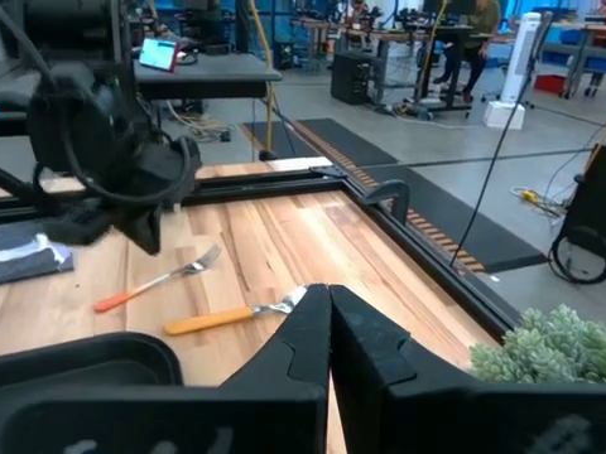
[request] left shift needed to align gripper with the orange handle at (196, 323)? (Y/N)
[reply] Y
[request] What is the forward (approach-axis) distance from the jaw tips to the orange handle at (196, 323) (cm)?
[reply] The orange handle at (196, 323) is 29.1 centimetres ahead.
